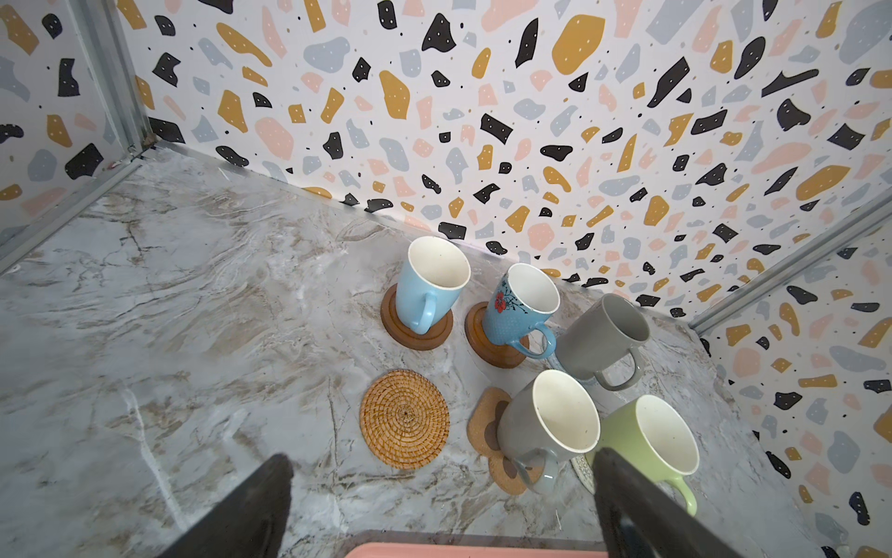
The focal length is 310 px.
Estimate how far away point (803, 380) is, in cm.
59.7
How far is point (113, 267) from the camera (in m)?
0.348
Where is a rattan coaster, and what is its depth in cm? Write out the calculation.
Pixel: (404, 411)
Edges: (366, 441), (443, 398)
Apparent span = √((443 - 366)² + (441 - 398)²) = 88 px
True span ≈ 10.2 cm
Distance from the camera = focal length · true span / apparent span = 310 · 10.2 / 88 = 35.9 cm
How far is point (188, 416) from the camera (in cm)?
29.4
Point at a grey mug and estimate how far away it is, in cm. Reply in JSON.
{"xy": [611, 330], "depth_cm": 42.7}
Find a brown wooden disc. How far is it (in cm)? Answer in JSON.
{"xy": [416, 345], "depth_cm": 42.3}
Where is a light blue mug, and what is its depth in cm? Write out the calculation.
Pixel: (429, 293)
Edges: (401, 321), (451, 243)
Apparent span = √((451 - 401)² + (321 - 243)²) = 93 px
True span ≈ 11.7 cm
Distance from the camera = focal length · true span / apparent span = 310 · 11.7 / 93 = 39.0 cm
